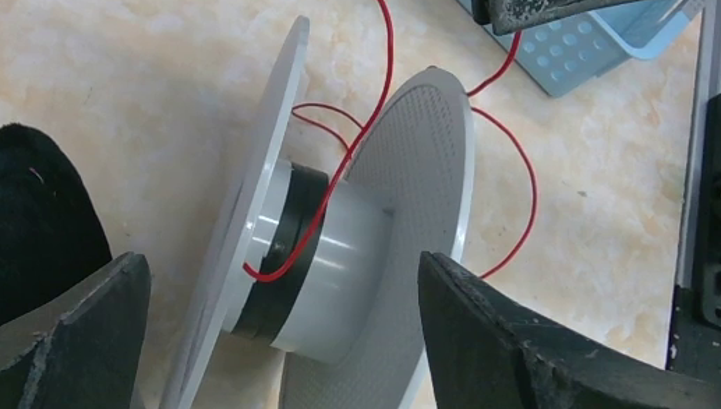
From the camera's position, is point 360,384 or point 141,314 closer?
point 141,314

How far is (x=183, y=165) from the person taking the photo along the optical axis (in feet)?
1.21

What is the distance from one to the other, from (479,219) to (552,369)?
0.35m

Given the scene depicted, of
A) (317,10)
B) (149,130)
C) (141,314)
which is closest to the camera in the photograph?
(141,314)

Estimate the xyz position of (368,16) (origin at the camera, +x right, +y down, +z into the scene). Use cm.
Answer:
(0.5, -14.1, 45.1)

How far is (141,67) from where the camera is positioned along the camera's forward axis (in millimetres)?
379

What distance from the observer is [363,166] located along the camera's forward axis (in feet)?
1.05

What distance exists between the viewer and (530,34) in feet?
1.49

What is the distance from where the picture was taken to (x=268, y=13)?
16.66 inches

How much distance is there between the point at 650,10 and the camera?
0.52 metres

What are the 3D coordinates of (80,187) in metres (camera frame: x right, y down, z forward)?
(-0.140, -0.008, 0.285)

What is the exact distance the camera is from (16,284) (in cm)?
20.6

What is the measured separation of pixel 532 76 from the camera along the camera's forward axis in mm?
482

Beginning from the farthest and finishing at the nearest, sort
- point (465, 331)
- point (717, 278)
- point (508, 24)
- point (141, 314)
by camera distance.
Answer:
point (717, 278) → point (508, 24) → point (141, 314) → point (465, 331)

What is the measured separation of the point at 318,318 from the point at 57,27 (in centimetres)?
27.1

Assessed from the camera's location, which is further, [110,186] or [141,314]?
[110,186]

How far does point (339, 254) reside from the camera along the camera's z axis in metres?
0.24

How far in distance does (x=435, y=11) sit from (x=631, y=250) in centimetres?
23.0

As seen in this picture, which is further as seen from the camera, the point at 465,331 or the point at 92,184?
the point at 92,184

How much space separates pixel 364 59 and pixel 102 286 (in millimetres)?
352

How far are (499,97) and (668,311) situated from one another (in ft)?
0.65

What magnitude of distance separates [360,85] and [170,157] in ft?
0.48

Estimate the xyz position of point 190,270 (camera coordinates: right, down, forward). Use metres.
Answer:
(-0.103, 0.039, 0.353)
